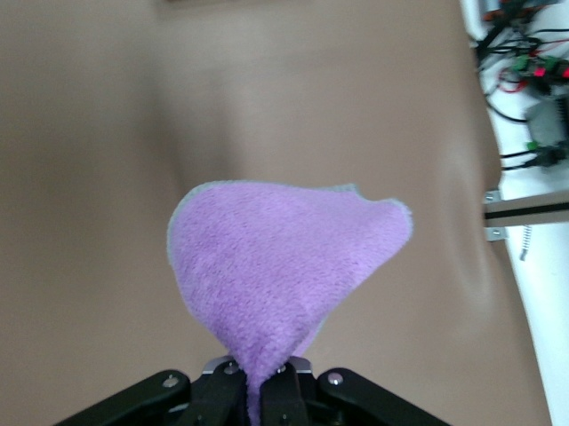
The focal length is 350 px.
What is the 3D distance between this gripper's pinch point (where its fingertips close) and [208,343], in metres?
0.348

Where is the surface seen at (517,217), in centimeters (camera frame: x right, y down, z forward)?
(32.6, 0.5, 48.1)

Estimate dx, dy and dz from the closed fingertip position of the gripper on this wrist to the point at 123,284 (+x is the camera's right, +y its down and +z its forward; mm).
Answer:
(-213, 36, 304)

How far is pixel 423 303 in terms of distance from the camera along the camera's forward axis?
1.723 ft

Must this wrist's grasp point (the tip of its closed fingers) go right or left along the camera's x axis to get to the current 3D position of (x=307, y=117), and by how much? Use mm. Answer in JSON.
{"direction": "right", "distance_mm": 42}

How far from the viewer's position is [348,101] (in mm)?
541

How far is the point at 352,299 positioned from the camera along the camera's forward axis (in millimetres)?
511

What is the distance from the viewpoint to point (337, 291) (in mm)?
129

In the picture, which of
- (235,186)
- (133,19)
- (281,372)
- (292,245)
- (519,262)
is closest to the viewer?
(281,372)

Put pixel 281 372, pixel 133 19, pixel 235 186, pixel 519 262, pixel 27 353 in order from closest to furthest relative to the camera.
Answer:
pixel 281 372
pixel 235 186
pixel 27 353
pixel 133 19
pixel 519 262

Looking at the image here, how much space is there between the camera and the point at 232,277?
5.16 inches

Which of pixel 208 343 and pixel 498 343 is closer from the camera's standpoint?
pixel 208 343

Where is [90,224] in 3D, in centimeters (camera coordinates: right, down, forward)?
(-27.0, 1.3, 47.0)

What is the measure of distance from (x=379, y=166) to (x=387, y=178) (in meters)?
0.023

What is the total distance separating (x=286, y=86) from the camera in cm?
53.0

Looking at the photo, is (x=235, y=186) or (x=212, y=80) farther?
(x=212, y=80)

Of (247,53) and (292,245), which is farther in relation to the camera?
(247,53)

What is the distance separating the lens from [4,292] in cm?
44.6

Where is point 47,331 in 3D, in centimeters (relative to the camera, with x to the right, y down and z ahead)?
(-31.6, 15.5, 44.9)

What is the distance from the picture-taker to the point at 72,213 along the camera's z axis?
18.43 inches

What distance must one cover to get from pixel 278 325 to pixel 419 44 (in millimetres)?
597

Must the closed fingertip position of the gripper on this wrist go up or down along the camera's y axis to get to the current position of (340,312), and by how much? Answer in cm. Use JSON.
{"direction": "down", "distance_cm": 8.5}

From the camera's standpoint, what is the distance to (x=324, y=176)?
0.522 m

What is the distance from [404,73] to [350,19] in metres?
0.124

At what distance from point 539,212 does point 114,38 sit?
25.26 inches

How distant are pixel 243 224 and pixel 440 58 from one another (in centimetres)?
57.5

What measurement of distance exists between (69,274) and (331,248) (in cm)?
45.3
